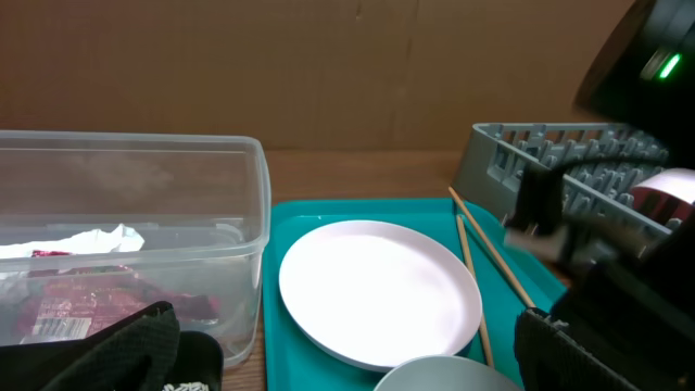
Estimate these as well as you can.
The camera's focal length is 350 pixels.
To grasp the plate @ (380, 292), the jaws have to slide right.
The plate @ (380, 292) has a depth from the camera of 33.5 cm.
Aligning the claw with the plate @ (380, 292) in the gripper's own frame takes 3.1 cm right and 15.7 cm down.
